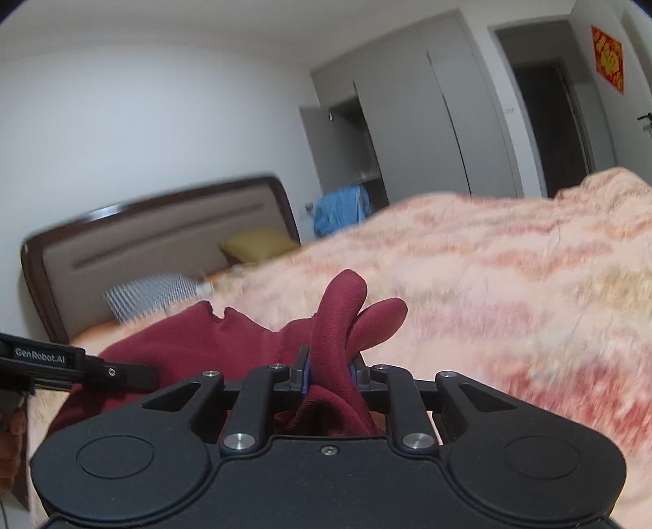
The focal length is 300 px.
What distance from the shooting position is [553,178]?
2.812m

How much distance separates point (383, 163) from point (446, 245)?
2254 millimetres

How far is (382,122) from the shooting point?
102.20 inches

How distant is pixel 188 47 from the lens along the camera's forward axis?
1.698m

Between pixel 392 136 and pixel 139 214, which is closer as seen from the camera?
pixel 139 214

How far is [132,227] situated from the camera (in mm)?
1311

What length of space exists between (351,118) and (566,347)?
3.534 meters

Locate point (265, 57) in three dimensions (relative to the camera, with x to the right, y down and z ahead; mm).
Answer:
(-618, -2141, 2317)

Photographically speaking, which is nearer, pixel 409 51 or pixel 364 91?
pixel 409 51

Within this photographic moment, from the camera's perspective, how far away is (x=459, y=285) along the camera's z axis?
1.556ft

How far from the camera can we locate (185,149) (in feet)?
5.844

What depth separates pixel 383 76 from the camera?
2406mm

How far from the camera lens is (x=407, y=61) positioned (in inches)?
87.29

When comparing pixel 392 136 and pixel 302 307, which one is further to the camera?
pixel 392 136

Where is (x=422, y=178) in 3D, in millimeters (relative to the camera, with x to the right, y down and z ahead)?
(840, -926, 2591)

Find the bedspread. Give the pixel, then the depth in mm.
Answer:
[509, 285], 411 mm

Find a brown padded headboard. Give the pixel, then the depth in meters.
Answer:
[143,244], 1.349 meters

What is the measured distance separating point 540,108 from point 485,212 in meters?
3.275

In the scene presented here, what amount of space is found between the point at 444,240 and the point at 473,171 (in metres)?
1.903
